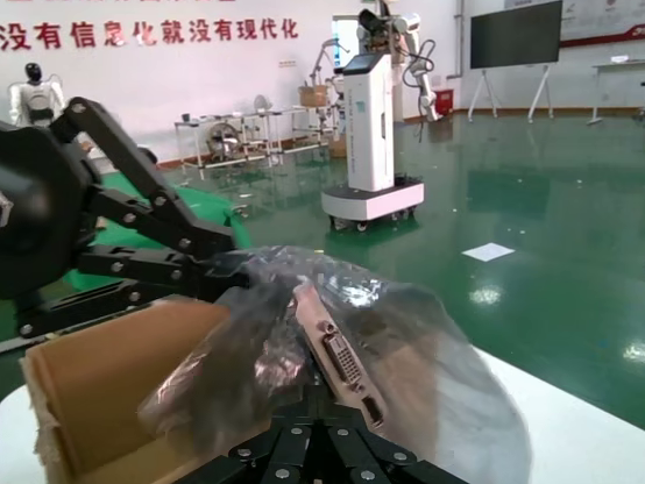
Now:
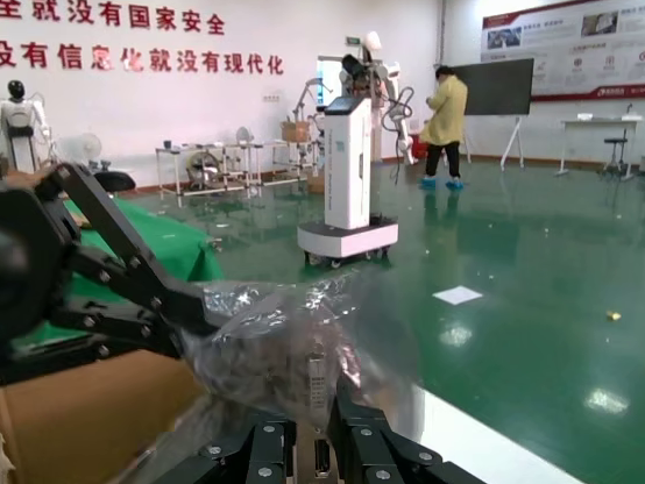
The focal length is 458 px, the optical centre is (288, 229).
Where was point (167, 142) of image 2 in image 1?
[185, 115]
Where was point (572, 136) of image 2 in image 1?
[605, 81]
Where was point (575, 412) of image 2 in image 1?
[614, 363]
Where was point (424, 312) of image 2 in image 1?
[454, 270]
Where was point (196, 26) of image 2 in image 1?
out of view
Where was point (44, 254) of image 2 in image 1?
[65, 196]
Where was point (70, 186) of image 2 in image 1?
[86, 124]
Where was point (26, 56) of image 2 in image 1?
[40, 37]
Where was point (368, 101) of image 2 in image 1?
[388, 57]
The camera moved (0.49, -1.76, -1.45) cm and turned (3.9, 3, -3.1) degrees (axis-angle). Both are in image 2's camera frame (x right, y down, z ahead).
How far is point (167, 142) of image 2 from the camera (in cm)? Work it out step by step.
Match in image 1: (185, 115)
Lens distortion: small
Without the rotation = (185, 115) rotated by (-3.9, -3, 3.1) degrees = (167, 140)
Disparity in y = 140 - 142 = -2 px, too small to triangulate
Estimated depth ≈ 538.3 cm
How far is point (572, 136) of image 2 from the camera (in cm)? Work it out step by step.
Match in image 1: (605, 81)
Lens distortion: small
Without the rotation = (605, 81) rotated by (-3.9, -3, 3.1) degrees = (572, 135)
Disparity in y = 135 - 136 = -1 px, too small to triangulate
Estimated depth ≈ 610.2 cm
